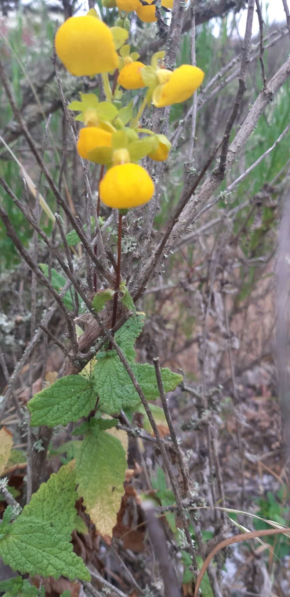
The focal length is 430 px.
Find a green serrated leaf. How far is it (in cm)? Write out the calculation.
Pixel: (101, 479)
Opposite edges: (99, 431), (103, 533)
Size in pixels = √((103 − 99)² + (533 − 431)²) = 102 px
True size ≈ 5.9 cm
Depth = focal length × true size ÷ size in pixels = 430 × 5.9 ÷ 102 = 24.9 cm
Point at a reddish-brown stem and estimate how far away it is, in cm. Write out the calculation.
Pixel: (117, 276)
Opposite edges: (110, 349), (120, 214)
Size in pixels = √((120 − 110)² + (349 − 214)²) = 135 px
True size ≈ 6.6 cm
Depth = focal length × true size ÷ size in pixels = 430 × 6.6 ÷ 135 = 21.0 cm
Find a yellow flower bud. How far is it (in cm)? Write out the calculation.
Pixel: (86, 46)
Opposite edges: (62, 24), (112, 70)
Size in pixels = √((112 − 62)² + (70 − 24)²) = 68 px
True size ≈ 2.5 cm
Depth = focal length × true size ÷ size in pixels = 430 × 2.5 ÷ 68 = 15.8 cm
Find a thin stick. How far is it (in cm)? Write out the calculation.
Pixel: (170, 426)
Opposite edges: (154, 358), (185, 495)
Size in pixels = √((185 − 154)² + (495 − 358)²) = 140 px
True size ≈ 7.6 cm
Depth = focal length × true size ÷ size in pixels = 430 × 7.6 ÷ 140 = 23.3 cm
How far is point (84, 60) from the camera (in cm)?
16.0
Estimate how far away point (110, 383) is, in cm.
21.8
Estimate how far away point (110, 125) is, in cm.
17.4
